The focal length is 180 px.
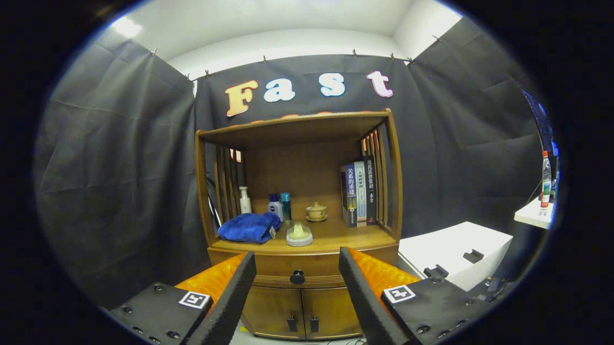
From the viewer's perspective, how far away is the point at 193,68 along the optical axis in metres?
1.374

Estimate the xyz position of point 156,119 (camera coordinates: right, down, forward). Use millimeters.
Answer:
(-961, -415, 825)

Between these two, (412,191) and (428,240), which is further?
(412,191)

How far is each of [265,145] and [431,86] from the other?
5.110 ft

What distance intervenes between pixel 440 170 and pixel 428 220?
0.450 meters

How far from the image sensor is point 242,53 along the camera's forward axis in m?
1.395

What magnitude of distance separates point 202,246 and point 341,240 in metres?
1.116

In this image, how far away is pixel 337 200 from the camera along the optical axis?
2.663 ft

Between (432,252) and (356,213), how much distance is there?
1.211ft

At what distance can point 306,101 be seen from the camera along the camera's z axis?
127.6 cm

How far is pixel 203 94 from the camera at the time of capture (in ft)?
4.224

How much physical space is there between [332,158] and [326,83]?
2.897ft

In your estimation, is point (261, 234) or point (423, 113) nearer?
point (261, 234)

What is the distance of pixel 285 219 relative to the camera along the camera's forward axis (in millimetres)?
754

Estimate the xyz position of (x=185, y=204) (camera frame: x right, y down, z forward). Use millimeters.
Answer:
(-831, 247, 1020)

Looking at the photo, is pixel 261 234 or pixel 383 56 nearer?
pixel 261 234

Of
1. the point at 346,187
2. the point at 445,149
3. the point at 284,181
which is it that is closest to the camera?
the point at 346,187

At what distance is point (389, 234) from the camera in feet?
1.579

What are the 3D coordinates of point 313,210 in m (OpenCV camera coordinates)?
(0.027, 0.175, 0.718)

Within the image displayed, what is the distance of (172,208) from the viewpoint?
878mm

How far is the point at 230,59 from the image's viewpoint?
1390mm

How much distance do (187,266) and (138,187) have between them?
0.673 meters

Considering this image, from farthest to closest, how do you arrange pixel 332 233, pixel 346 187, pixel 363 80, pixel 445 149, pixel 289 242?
1. pixel 363 80
2. pixel 445 149
3. pixel 346 187
4. pixel 332 233
5. pixel 289 242
